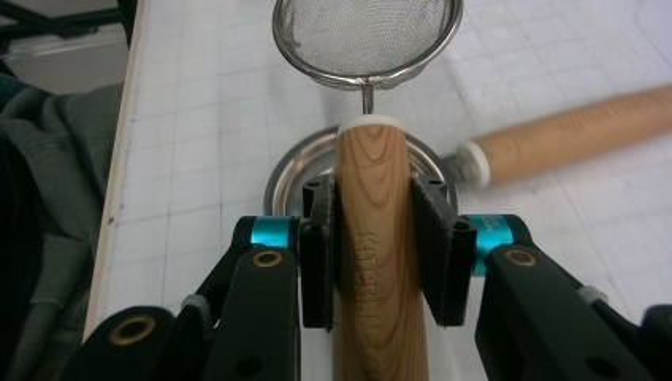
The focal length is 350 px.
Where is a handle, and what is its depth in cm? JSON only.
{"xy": [542, 145], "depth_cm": 12.9}
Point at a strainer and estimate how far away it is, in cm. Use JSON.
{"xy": [381, 56], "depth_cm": 11.6}
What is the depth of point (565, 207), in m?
0.14
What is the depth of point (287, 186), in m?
0.14
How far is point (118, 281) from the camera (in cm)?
13.8
